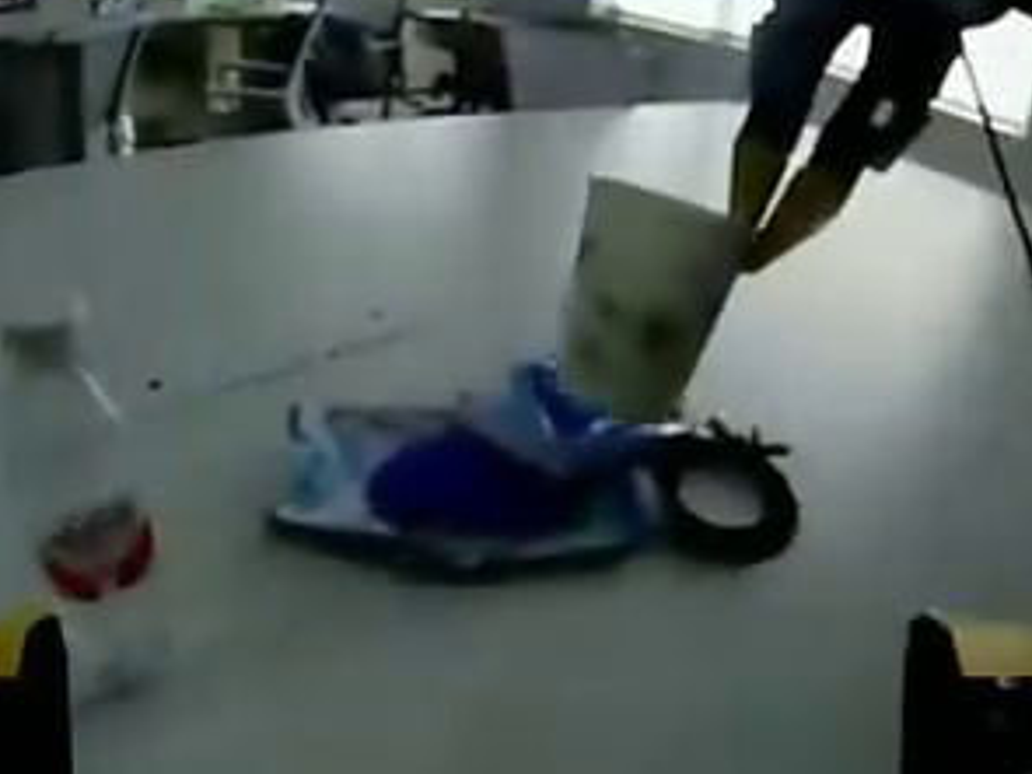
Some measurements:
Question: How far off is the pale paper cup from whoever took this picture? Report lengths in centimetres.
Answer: 25.8

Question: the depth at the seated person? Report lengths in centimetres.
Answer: no seated person visible

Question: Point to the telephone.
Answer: not in frame

